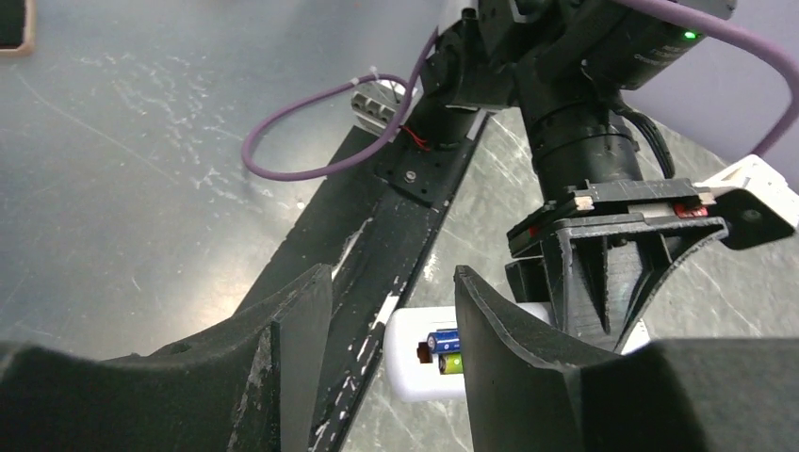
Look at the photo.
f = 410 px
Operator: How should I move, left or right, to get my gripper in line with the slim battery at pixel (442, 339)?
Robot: right
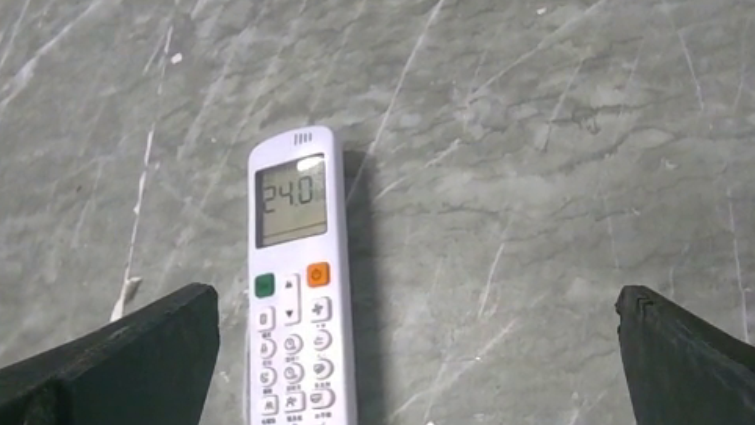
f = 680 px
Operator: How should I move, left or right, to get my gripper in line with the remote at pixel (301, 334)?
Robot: left
